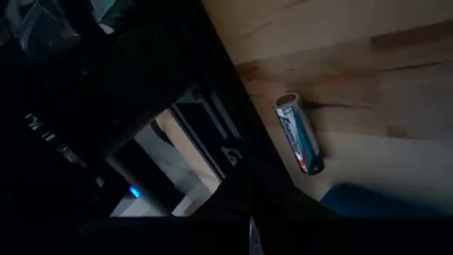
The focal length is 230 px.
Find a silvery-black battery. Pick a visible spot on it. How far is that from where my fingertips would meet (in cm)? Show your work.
Where the fingertips would meet: pixel (249, 169), depth ≈ 11.0 cm
Silvery-black battery: pixel (291, 116), depth ≈ 11.3 cm
Ahead = object depth - fingertip depth = 11.3 - 11.0 = 0.3 cm
Right of the fingertips ≈ 2.1 cm
Down from the fingertips ≈ -2.5 cm
Straight-line distance = sqrt(ahead^2 + right^2 + down^2) = sqrt(0.3^2 + 2.1^2 + (-2.5)^2) = 3.3 cm
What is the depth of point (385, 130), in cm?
9.6
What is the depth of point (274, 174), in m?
0.09
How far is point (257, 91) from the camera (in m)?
0.13
